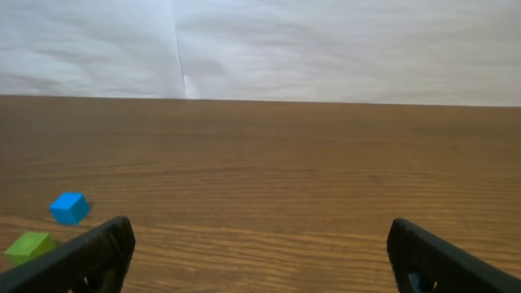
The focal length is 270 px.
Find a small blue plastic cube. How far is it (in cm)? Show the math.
Location: (69, 208)
Opposite edges: (59, 197), (81, 219)
Apparent size = √((81 - 59)² + (219 - 197)²) = 31 px
True size ≈ 3.7 cm
Distance from the camera = focal length · true size / apparent size = 270 · 3.7 / 31 = 32.2 cm
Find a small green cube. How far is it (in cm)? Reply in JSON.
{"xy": [35, 243], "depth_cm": 26.4}
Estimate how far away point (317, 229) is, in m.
0.317
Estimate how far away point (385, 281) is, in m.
0.262
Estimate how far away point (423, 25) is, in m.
0.519
